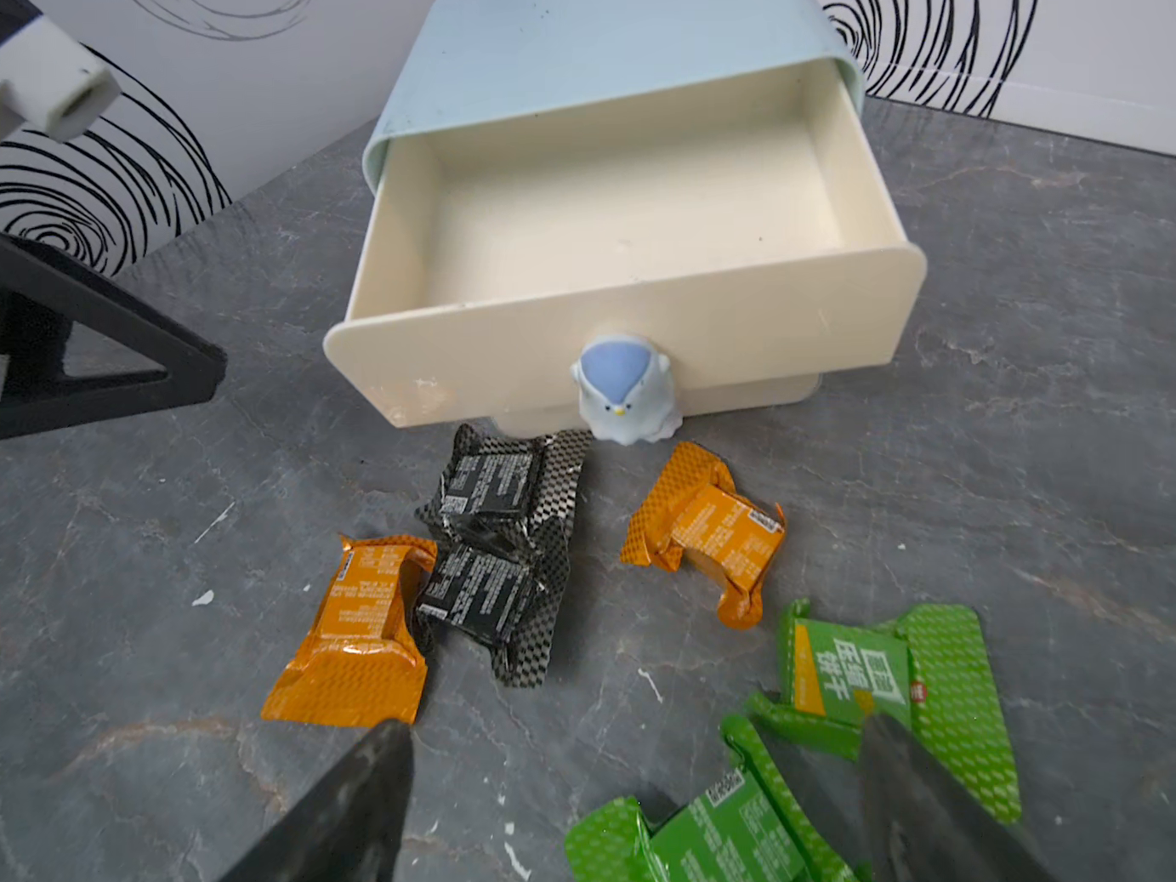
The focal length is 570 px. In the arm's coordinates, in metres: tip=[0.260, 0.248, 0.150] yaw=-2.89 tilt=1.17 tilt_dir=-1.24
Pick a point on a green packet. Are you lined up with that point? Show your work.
Green packet: pixel (720, 856)
Going straight down, the gripper lands at: (702, 830)
Error right in the picture: about 0.006 m
Error up in the picture: about -0.007 m
Picture right, in the arm's axes = (cos(yaw), sin(yaw)) = (cos(-2.89), sin(-2.89)) = (-0.969, -0.249)
Picture up, in the arm's axes = (-sin(yaw), cos(yaw)) = (0.249, -0.969)
Move = error right * picture right + error up * picture up = 0.006 * (-0.969, -0.249) + (-0.007) * (0.249, -0.969) = (-0.008, 0.005) m
Goal = tip + move = (0.260, 0.248) + (-0.008, 0.005) = (0.252, 0.253) m
Distance to move = sqrt((-0.008)^2 + 0.005^2) = 0.009 m
Lined up (within 0.02 m)? 0.009 < 0.02, so yes
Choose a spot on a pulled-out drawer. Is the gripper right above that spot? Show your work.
Pulled-out drawer: pixel (633, 324)
Going straight down, the gripper lands at: (702, 830)
Error right in the picture: about -0.003 m
Error up in the picture: about 0.098 m
Picture right, in the arm's axes = (cos(yaw), sin(yaw)) = (cos(-2.89), sin(-2.89)) = (-0.969, -0.249)
Picture up, in the arm's axes = (-sin(yaw), cos(yaw)) = (0.249, -0.969)
Move = error right * picture right + error up * picture up = -0.003 * (-0.969, -0.249) + 0.098 * (0.249, -0.969) = (0.027, -0.094) m
Goal = tip + move = (0.260, 0.248) + (0.027, -0.094) = (0.287, 0.154) m
Distance to move = sqrt(0.027^2 + (-0.094)^2) = 0.098 m
Lined up (within 0.02 m)? 0.098 >= 0.02, so no
